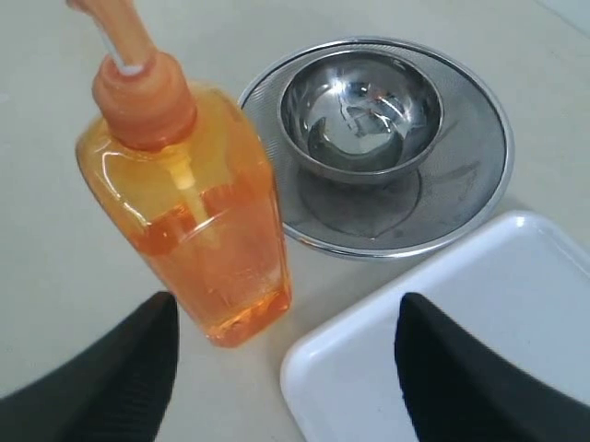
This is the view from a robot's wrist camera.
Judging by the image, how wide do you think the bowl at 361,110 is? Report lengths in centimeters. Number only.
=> 13.5
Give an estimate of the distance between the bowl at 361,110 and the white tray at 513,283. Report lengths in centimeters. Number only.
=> 19.1
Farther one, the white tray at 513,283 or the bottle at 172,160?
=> white tray
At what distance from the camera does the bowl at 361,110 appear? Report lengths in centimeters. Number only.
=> 41.3
